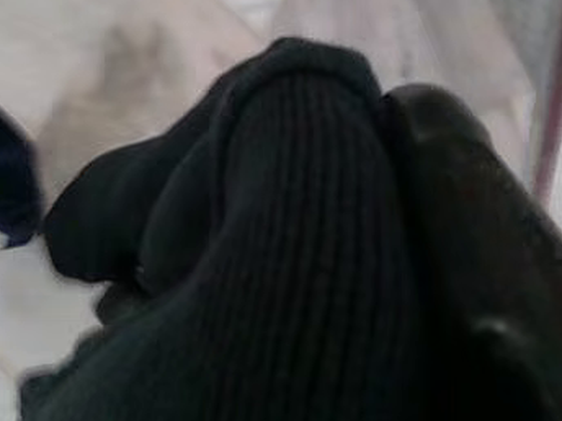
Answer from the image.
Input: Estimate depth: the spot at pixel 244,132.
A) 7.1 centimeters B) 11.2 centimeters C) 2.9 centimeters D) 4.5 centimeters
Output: A
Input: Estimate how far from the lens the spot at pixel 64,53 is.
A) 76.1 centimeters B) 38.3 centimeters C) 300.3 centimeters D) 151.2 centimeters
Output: A
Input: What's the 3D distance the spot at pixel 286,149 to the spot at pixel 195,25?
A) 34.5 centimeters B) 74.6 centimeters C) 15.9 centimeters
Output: B
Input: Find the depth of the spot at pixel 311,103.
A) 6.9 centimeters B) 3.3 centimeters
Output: A
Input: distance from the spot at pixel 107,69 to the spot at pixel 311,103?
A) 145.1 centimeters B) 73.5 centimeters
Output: B
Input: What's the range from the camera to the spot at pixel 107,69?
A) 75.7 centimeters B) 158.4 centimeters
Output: A
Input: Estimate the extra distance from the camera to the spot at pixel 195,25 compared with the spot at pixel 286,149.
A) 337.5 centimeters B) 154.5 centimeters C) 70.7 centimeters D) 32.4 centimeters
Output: C
